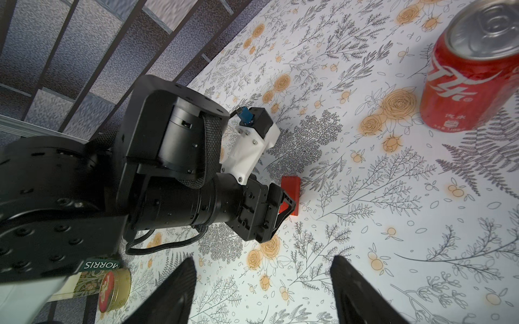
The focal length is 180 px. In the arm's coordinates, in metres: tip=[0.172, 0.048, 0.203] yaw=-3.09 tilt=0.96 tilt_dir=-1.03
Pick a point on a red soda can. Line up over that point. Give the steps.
Red soda can: at (472, 78)
Where the gripper would land: (343, 247)
Gap right in the image ≈ 0.136 m
Gap up in the image ≈ 0.129 m
Image right, in the arm's axes = (cos(yaw), sin(yaw)) = (cos(-3.09), sin(-3.09)) = (-0.999, -0.052)
Image up, in the arm's axes = (-sin(yaw), cos(yaw)) = (0.052, -0.999)
Move = gap right * image right + gap up * image up = 0.136 * (-0.999, -0.052) + 0.129 * (0.052, -0.999) = (-0.129, -0.136) m
Goal = tip + move = (0.172, 0.048) + (-0.129, -0.136) = (0.043, -0.088) m
Distance to move = sqrt((-0.129)^2 + (-0.136)^2) = 0.187 m
Lined up already (within 0.02 m)? 0.187 >= 0.02, so no
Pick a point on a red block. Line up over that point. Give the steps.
Red block: at (291, 186)
Where the gripper would land: (343, 247)
Gap right in the image ≈ -0.065 m
Gap up in the image ≈ 0.083 m
Image right, in the arm's axes = (cos(yaw), sin(yaw)) = (cos(-3.09), sin(-3.09)) = (-0.999, -0.052)
Image up, in the arm's axes = (-sin(yaw), cos(yaw)) = (0.052, -0.999)
Move = gap right * image right + gap up * image up = -0.065 * (-0.999, -0.052) + 0.083 * (0.052, -0.999) = (0.069, -0.080) m
Goal = tip + move = (0.172, 0.048) + (0.069, -0.080) = (0.241, -0.032) m
Distance to move = sqrt(0.069^2 + (-0.080)^2) = 0.106 m
Lined up already (within 0.02 m)? 0.106 >= 0.02, so no
